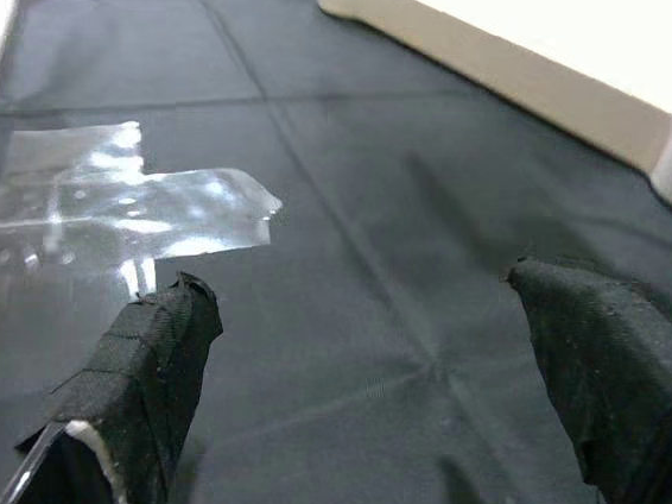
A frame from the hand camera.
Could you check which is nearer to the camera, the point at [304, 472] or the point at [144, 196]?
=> the point at [304, 472]
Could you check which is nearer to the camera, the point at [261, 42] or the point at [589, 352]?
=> the point at [589, 352]
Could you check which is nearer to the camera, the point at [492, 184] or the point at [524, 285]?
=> the point at [524, 285]
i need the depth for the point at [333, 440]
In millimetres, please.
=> 153 mm
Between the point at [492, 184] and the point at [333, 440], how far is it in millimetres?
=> 162 mm
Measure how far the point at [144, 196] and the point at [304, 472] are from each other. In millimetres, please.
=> 142 mm
